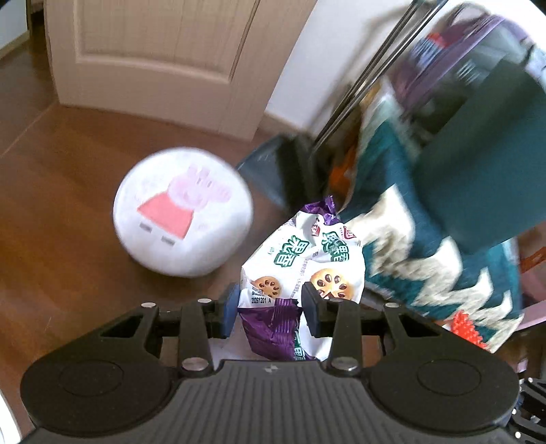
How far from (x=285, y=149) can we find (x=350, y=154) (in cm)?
19.8

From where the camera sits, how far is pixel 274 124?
82.0 cm

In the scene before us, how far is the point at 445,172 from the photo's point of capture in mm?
310

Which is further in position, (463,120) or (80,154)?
(80,154)

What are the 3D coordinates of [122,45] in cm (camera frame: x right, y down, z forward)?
(-39.5, -48.9, 47.1)

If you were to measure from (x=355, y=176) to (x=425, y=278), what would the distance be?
0.752 feet

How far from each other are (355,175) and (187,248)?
0.334 meters

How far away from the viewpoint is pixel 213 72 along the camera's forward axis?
579 millimetres

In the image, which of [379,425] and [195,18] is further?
[195,18]

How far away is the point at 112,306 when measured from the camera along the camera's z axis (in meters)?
0.465

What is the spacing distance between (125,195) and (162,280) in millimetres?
218

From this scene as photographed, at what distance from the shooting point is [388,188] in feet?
1.143

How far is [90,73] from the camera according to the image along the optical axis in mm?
524

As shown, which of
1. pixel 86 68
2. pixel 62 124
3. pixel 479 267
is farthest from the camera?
pixel 62 124

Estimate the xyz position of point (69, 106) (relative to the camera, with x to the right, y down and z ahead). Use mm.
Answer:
(-698, -421, 614)

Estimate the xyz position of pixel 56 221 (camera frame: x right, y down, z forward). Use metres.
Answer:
(-0.539, -0.015, 0.479)

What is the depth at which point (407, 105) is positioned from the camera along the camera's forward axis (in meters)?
0.479

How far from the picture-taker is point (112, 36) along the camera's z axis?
439mm

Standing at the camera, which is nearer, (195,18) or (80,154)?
(195,18)

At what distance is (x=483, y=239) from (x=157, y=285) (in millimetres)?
651

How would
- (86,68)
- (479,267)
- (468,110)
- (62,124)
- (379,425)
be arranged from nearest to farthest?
(379,425) → (468,110) → (479,267) → (86,68) → (62,124)

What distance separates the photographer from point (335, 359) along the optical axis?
6.1cm

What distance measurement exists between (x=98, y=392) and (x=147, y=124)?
822 millimetres
